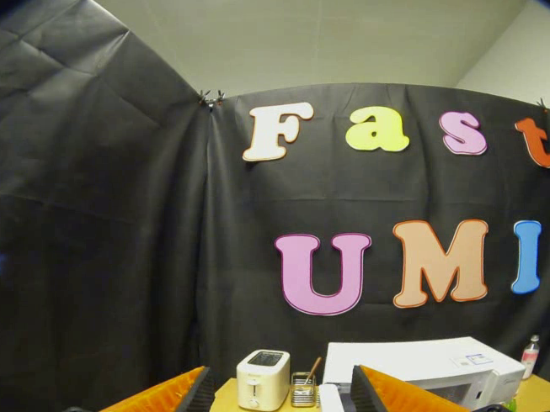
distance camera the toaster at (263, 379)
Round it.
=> The camera is 21 inches from the toaster at (263, 379).
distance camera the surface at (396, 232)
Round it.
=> The camera is 31 inches from the surface at (396, 232).
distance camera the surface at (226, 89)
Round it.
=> The camera is 65 inches from the surface at (226, 89).
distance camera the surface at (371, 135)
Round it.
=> The camera is 36 inches from the surface at (371, 135).
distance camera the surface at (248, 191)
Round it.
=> The camera is 38 inches from the surface at (248, 191).
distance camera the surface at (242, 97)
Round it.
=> The camera is 45 inches from the surface at (242, 97).
